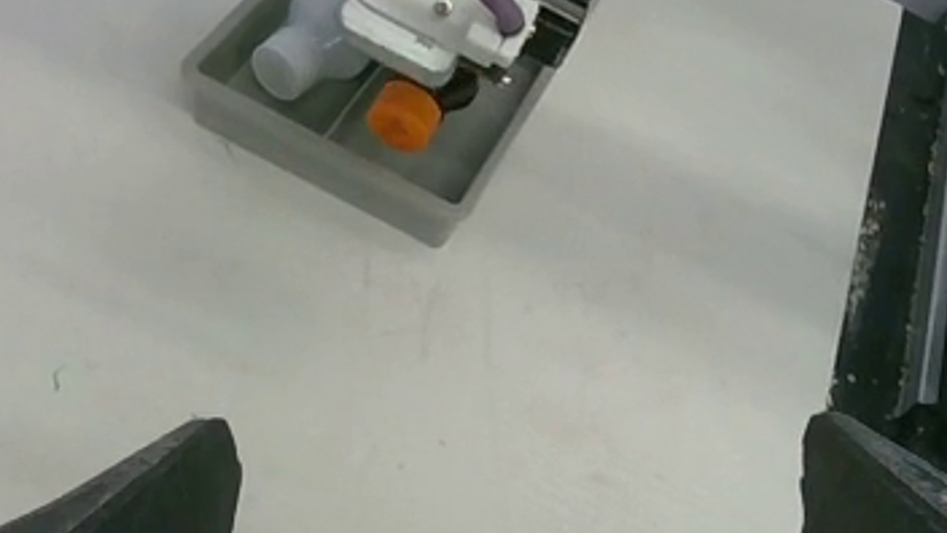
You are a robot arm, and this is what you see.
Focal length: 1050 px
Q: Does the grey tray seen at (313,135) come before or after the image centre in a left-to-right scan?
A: before
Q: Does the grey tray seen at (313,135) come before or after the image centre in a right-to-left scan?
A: after
